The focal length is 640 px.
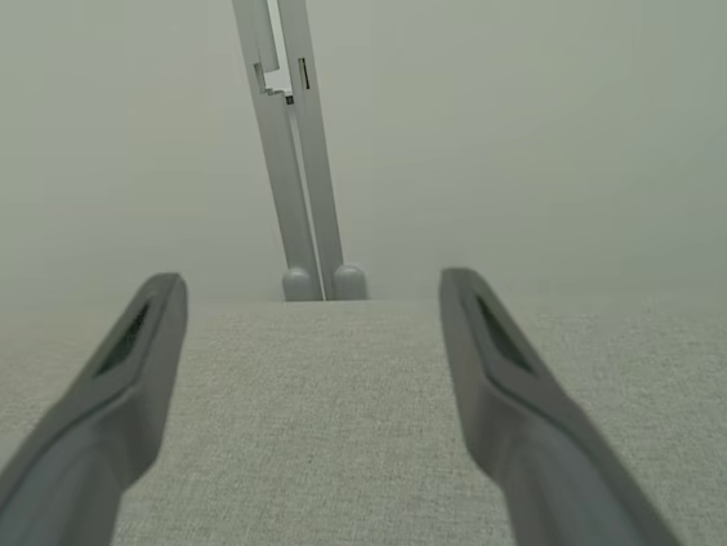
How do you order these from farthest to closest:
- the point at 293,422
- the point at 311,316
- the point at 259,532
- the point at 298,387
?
the point at 311,316 > the point at 298,387 > the point at 293,422 > the point at 259,532

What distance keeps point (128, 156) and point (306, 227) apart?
0.247 metres

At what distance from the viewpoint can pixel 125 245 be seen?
84.8 centimetres

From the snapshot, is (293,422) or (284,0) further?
(284,0)

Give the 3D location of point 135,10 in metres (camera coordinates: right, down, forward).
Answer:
(-0.262, -0.304, 0.699)

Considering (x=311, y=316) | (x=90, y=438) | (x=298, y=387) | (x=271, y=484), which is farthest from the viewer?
(x=311, y=316)

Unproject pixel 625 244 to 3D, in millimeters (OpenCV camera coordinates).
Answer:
(297, -33, 760)

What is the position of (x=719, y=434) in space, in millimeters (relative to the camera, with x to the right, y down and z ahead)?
(163, 73, 313)

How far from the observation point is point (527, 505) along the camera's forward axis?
8.0cm

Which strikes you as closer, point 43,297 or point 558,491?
point 558,491

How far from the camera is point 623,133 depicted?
703 mm

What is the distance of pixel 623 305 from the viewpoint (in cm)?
43.6

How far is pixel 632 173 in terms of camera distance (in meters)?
0.723

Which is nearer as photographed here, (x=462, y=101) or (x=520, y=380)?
(x=520, y=380)

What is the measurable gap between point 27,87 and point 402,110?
1.557ft

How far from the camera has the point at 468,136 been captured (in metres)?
0.724

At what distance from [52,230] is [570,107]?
0.684 metres

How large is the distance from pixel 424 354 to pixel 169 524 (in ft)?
0.590

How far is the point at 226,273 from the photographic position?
0.848 metres

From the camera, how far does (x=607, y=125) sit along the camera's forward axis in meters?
0.702

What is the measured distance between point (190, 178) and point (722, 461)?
2.138 feet

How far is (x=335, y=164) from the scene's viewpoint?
2.491 ft

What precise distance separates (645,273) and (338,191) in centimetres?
36.6
